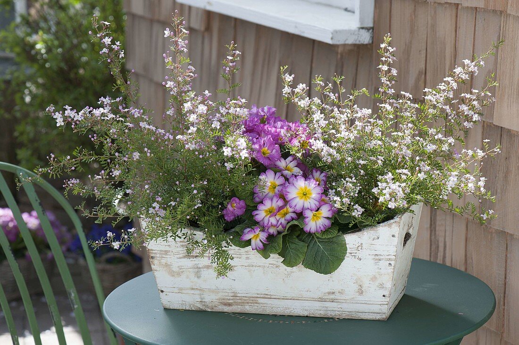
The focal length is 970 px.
Work out how far the magenta flower cluster located at [281, 181] is from the camera's viewpoint.
1) 6.37 m 2) 3.83 m 3) 2.30 m 4) 1.38 m
=> 4
Work out how far the wicker basket located at [113, 271] is from the camera's viewpoint.
1) 1.97 m 2) 3.31 m
=> 2
Work out how far the white wooden planter box located at [299, 283] is from the camera's viewpoint.
1) 2.78 m 2) 1.43 m 3) 0.38 m 4) 0.74 m
=> 2
